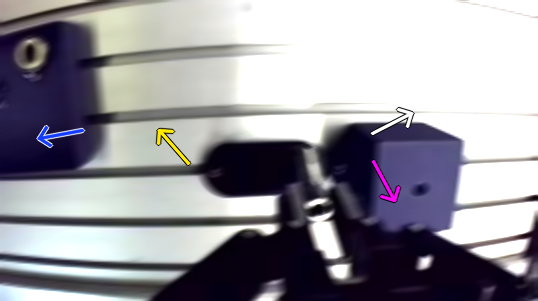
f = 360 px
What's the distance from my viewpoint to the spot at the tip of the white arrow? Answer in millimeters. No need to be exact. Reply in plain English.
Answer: In camera coordinates, the spot at the tip of the white arrow has a depth of 307 millimeters.
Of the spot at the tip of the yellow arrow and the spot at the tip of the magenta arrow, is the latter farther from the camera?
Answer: no
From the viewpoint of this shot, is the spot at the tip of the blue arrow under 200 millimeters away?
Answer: no
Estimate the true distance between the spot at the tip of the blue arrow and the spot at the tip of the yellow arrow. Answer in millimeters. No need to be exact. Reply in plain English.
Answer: The spot at the tip of the blue arrow and the spot at the tip of the yellow arrow are 121 millimeters apart.
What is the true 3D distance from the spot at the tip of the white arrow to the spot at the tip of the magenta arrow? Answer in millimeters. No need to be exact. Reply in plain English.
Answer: As the crow flies, the spot at the tip of the white arrow to the spot at the tip of the magenta arrow is 98 millimeters.
